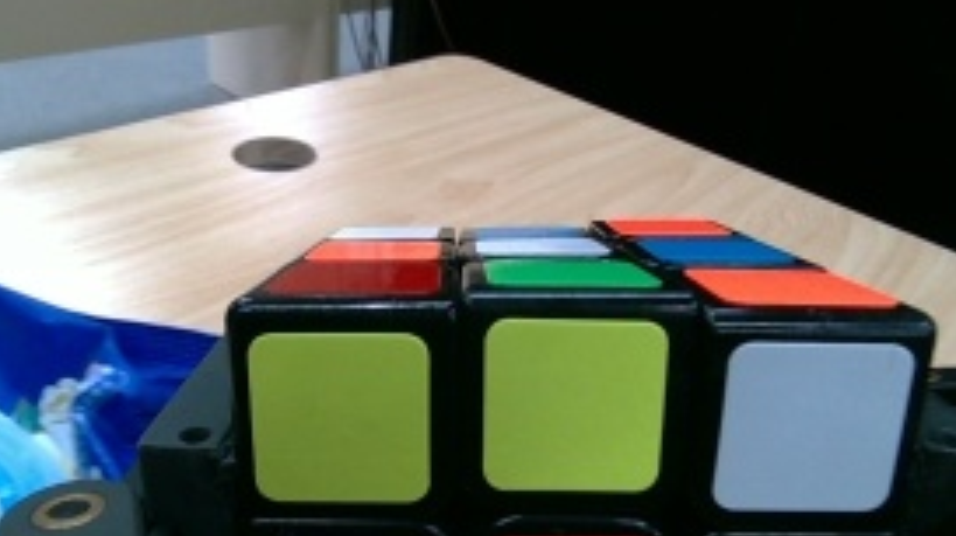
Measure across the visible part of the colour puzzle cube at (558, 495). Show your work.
Physical size ≈ 6.0 cm
Opposite edges: (239, 495), (898, 495)
Apparent size = 898 - 239 = 659 px
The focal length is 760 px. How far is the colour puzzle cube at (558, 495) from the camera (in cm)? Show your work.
Distance from the camera = focal length * physical size / apparent size = 760 * 6.0 / 659 = 6.9 cm
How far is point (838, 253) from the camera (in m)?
0.43
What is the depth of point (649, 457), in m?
0.07
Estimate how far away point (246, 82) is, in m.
2.00
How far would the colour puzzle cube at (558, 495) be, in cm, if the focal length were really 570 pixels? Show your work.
Distance from the camera = focal length * physical size / apparent size = 570 * 6.0 / 659 = 5.2 cm
